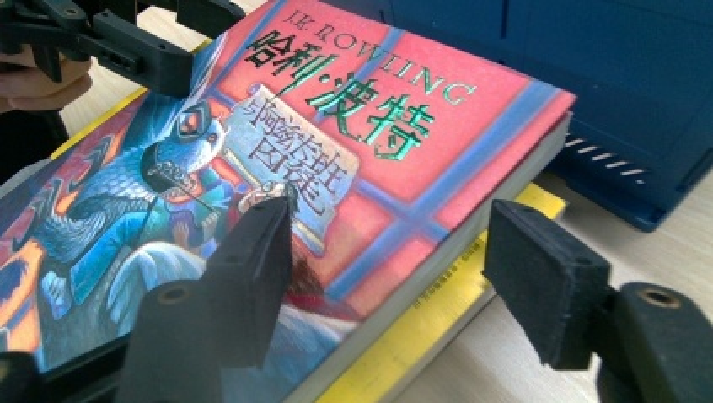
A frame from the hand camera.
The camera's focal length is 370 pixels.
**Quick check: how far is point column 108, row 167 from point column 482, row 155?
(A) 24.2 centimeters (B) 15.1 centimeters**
B

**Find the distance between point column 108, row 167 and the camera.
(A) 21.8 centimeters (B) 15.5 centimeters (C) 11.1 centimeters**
B

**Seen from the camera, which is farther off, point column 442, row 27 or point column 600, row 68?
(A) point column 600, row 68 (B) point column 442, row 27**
B

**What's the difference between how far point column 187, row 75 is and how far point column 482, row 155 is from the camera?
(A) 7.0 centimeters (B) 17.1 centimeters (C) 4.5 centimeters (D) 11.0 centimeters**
A

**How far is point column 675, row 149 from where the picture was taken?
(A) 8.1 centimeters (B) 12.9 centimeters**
B

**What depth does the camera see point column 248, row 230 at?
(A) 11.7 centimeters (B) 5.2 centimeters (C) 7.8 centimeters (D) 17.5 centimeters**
C

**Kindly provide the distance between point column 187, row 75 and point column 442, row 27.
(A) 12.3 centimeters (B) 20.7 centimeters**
A

